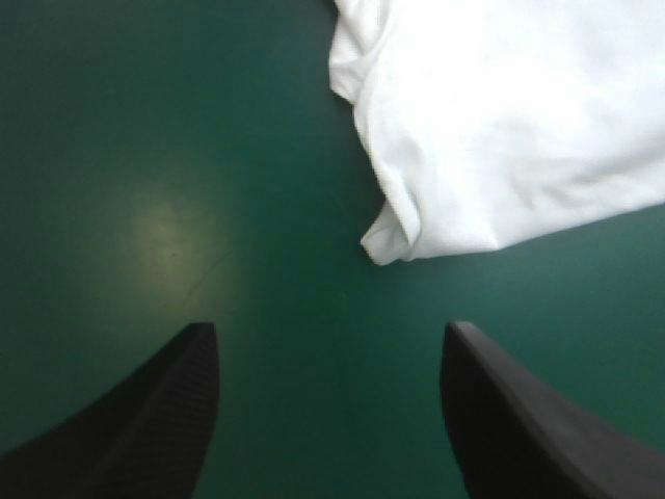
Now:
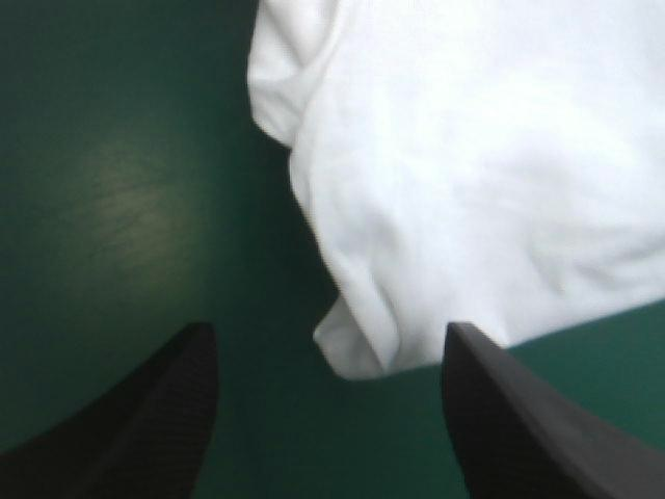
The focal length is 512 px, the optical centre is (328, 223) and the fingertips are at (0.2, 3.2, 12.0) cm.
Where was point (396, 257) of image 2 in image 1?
[420, 168]
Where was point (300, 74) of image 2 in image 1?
[362, 58]
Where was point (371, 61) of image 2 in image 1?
[408, 50]
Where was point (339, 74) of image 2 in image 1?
[387, 56]
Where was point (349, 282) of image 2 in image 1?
[389, 181]
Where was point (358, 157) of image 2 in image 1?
[398, 103]
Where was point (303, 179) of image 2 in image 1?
[363, 117]
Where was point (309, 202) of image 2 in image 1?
[366, 130]
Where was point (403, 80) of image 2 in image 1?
[429, 61]
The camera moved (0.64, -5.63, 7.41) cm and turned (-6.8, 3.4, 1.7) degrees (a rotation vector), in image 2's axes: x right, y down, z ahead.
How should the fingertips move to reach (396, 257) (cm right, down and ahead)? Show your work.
Same point in image 1: (420, 168)
Lens distortion: small
With the camera's turn undone = (420, 168) rotated by (6.8, -3.4, -1.7) degrees = (388, 104)
Parallax in y = 104 - 257 = -153 px
Pixels from centre = 104 - 223 = -119 px
Depth = (focal length × move down - pixels from centre × move ahead) / parallax = (512 × (-5.63) - (-119) × 7.41) / (-153) = (-2882.56 - (-881.79)) / (-153) = -2000.77 / (-153) = 13.1 cm
Right of the camera = (x - centre x) × depth / focal length = (396 - 328) × 13.1 / 512 = 1.7 cm
Down from the camera = (y - centre y) × depth / focal length = (257 - 223) × 13.1 / 512 = 0.9 cm
From the fingertips = (right, down, depth) - fingertips = (1.7, 0.9, 13.1) - (0.2, 3.2, 12.0) = (1.5, -2.3, 1.1) cm
Between the fingers? no
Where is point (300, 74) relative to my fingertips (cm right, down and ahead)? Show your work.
Same point in image 1: (362, 58)
Lens distortion: small
With the camera's turn undone = (362, 58) rotated by (6.8, -3.4, -1.7) degrees = (326, -12)
Parallax in y = -12 - 74 = -86 px
Pixels from centre = -12 - 223 = -235 px
Depth = (focal length × move down - pixels from centre × move ahead) / parallax = (512 × (-5.63) - (-235) × 7.41) / (-86) = (-2882.56 - (-1741.35)) / (-86) = -1141.21 / (-86) = 13.3 cm
Right of the camera = (x - centre x) × depth / focal length = (300 - 328) × 13.3 / 512 = -0.7 cm
Down from the camera = (y - centre y) × depth / focal length = (74 - 223) × 13.3 / 512 = -3.9 cm
From the fingertips = (right, down, depth) - fingertips = (-0.7, -3.9, 13.3) - (0.2, 3.2, 12.0) = (-0.9, -7.1, 1.3) cm
Between the fingers? no
